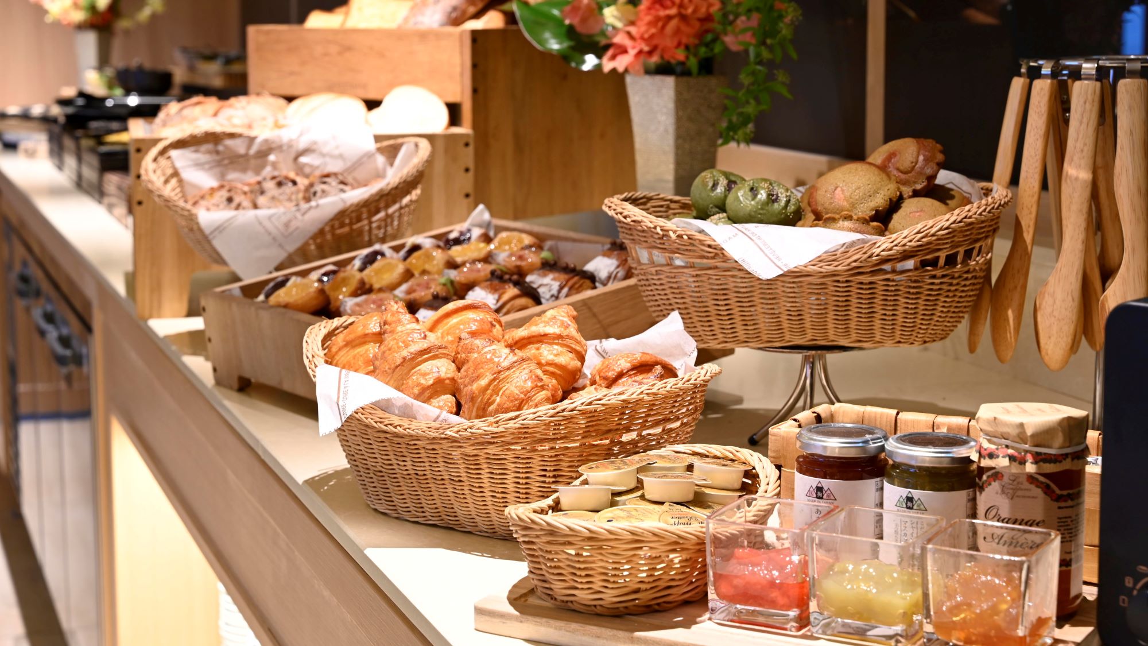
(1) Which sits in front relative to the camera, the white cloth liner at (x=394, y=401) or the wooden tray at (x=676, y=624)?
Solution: The wooden tray
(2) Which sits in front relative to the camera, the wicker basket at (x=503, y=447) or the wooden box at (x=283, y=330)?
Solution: The wicker basket
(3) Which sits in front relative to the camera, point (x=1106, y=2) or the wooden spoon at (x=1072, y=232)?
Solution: The wooden spoon at (x=1072, y=232)
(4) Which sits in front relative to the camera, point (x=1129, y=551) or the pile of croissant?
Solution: Point (x=1129, y=551)
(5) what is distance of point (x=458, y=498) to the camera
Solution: Roughly 5.0 feet
